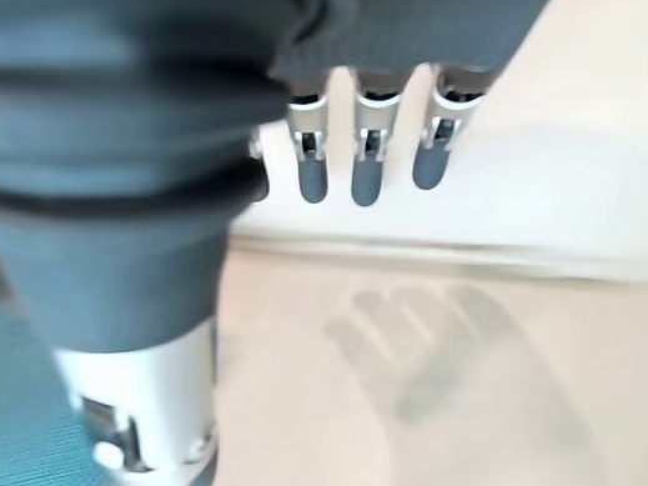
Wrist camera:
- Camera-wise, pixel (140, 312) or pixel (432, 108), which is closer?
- Pixel (140, 312)
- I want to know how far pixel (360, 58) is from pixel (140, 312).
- 0.066m
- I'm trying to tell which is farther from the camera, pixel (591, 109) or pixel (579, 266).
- Pixel (579, 266)
